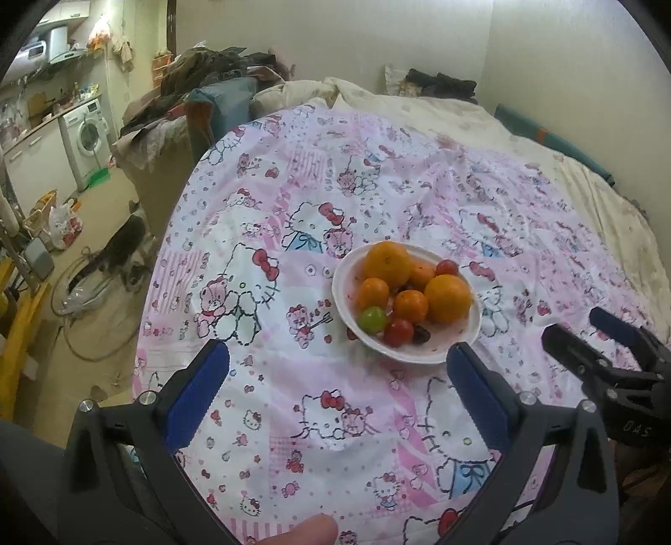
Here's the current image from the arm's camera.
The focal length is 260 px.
In this photo, of the surface at (322, 305) and the surface at (445, 251), the one closer to the camera is the surface at (322, 305).
In this photo, of the surface at (374, 240) and the surface at (178, 158), the one closer to the camera is the surface at (374, 240).
In this photo, of the surface at (318, 307) and the surface at (484, 95), the one closer to the camera is the surface at (318, 307).
The scene depth at the surface at (325, 99) is 84 centimeters.
Straight-line distance, the surface at (374, 240) to the surface at (178, 158): 61 centimeters.
